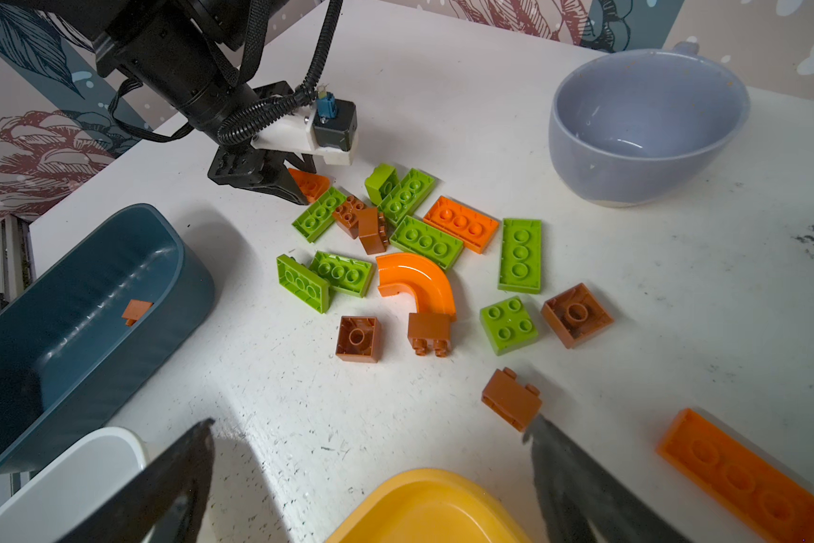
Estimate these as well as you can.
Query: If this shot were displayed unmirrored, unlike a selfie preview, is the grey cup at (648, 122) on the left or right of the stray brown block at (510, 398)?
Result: right
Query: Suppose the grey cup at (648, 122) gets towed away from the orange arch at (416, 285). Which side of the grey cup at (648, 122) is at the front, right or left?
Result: right
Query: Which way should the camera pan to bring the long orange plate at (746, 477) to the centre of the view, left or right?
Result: right
